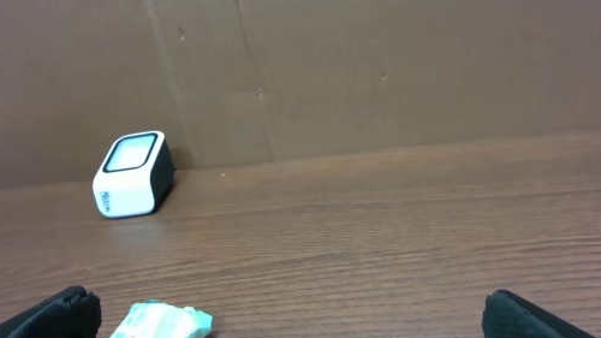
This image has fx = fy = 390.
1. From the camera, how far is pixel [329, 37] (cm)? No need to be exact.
Its depth is about 57 centimetres.
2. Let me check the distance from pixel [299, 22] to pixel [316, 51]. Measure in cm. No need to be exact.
5 centimetres or so.
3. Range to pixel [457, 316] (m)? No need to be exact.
It's roughly 0.31 metres from the lens.
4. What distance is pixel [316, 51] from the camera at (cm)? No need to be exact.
Roughly 58 centimetres.
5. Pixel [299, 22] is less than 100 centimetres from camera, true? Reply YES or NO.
YES
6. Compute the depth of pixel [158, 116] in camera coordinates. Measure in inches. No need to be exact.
Its depth is about 26 inches.
